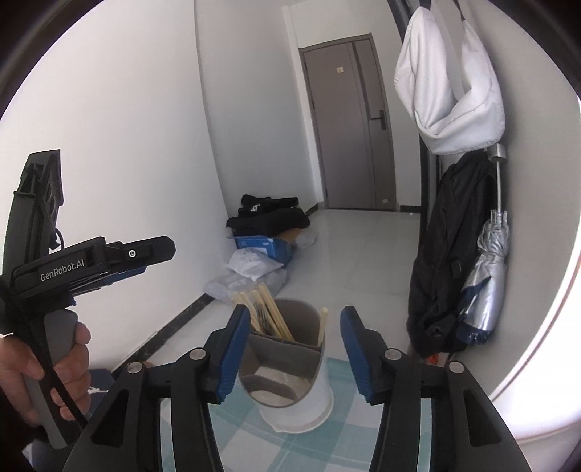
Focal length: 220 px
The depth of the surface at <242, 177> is 4.9 ft.
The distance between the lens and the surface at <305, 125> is 7.2 ft.
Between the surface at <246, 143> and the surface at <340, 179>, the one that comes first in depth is the surface at <246, 143>.
